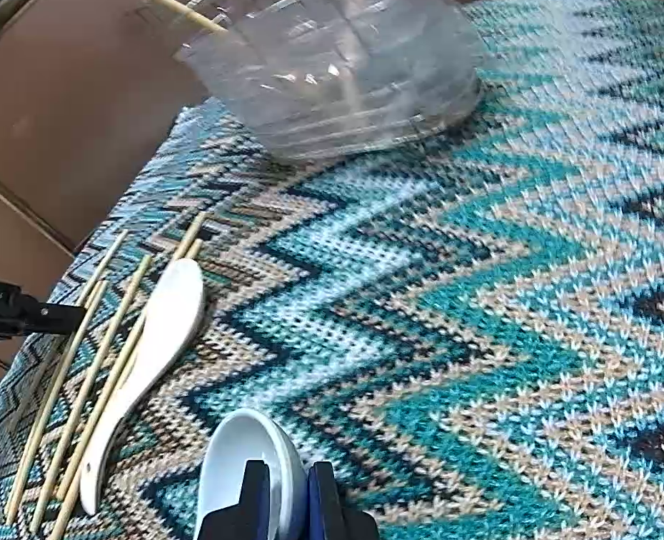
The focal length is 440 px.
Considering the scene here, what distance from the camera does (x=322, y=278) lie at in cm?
18.3

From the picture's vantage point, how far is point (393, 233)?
7.06 inches

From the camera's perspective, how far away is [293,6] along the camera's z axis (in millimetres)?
169

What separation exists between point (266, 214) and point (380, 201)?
0.07m

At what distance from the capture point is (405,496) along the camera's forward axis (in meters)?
0.11

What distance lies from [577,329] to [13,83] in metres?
0.59

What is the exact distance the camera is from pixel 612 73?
0.18 meters

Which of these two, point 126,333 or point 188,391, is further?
point 126,333

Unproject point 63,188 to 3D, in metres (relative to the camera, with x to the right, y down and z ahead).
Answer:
(-0.345, -0.125, 0.500)

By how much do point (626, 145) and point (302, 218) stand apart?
15.7 centimetres

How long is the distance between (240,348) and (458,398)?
0.10 meters

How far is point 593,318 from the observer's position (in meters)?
0.11

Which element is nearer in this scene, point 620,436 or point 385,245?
point 620,436

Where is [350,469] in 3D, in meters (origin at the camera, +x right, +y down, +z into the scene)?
(0.006, 0.057, 0.119)

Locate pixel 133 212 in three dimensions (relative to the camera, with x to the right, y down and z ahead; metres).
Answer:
(-0.180, -0.059, 0.379)

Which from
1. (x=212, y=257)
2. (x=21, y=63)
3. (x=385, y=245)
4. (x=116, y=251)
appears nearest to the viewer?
(x=385, y=245)

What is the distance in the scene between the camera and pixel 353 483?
4.54 inches

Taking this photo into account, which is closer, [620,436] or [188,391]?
[620,436]

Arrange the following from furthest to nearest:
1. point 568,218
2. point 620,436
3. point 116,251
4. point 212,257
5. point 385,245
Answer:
point 116,251 → point 212,257 → point 385,245 → point 568,218 → point 620,436

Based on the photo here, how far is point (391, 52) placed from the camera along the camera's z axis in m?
0.18

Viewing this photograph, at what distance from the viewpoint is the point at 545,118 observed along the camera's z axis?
0.18 meters

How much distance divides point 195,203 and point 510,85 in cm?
22.1

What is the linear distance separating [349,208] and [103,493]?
0.578 feet
